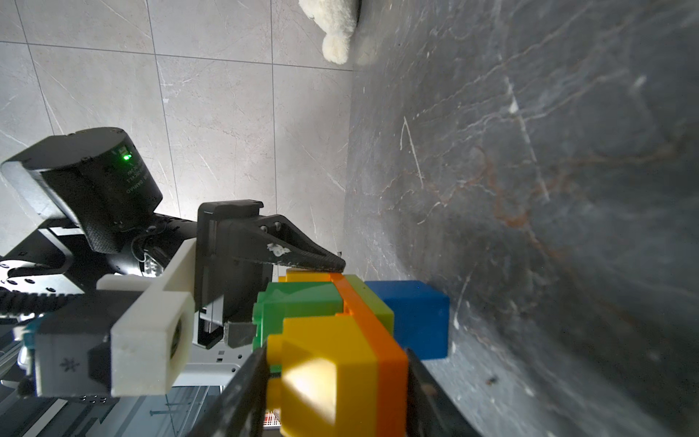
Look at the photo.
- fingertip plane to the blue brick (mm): 37
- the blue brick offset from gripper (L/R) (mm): right by 43
